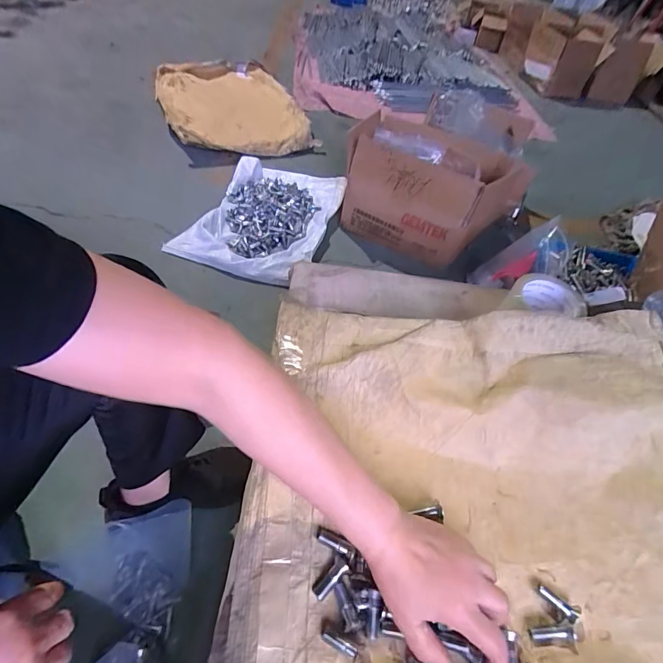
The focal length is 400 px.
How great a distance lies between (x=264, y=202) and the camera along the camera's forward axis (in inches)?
47.14

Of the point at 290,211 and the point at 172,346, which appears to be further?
the point at 290,211

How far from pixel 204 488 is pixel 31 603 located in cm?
32.7

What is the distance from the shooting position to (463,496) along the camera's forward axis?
1.393ft

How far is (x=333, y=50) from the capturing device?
2364 mm

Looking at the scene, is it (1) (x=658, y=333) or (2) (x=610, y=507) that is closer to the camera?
(2) (x=610, y=507)

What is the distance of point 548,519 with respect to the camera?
1.369ft

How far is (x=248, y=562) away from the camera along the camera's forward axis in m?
0.35

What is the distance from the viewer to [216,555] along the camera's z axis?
631 mm

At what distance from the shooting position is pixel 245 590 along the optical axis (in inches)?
13.24

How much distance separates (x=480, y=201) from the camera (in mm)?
1009

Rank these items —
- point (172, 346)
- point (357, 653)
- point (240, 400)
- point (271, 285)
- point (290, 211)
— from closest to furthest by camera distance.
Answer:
point (172, 346), point (240, 400), point (357, 653), point (271, 285), point (290, 211)

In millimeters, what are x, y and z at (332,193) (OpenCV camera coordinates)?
(3, -444, 1295)

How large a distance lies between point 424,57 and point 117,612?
9.149ft

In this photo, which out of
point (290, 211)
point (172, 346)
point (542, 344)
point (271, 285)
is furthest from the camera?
point (290, 211)

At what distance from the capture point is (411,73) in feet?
6.83

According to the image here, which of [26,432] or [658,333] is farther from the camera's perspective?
[658,333]

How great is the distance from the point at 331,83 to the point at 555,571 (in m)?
2.24

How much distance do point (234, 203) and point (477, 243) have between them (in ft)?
2.67

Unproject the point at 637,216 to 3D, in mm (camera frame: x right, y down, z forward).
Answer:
(1032, -387, 1362)

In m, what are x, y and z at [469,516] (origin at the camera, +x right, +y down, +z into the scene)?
(0.142, 0.190, 0.416)

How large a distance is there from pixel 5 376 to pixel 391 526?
375 millimetres

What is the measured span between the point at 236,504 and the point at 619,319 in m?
0.62
